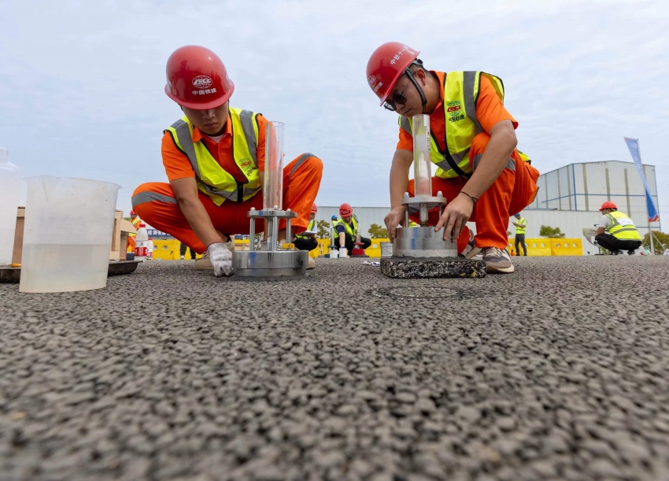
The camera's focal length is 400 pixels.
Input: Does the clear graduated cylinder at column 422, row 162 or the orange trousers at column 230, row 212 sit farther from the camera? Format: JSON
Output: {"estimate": "orange trousers"}
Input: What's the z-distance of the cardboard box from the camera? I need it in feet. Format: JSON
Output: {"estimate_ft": 4}
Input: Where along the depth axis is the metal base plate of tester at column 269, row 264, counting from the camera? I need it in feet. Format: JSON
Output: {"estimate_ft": 4}
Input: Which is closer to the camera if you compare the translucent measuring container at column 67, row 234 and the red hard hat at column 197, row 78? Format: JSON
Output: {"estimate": "translucent measuring container"}
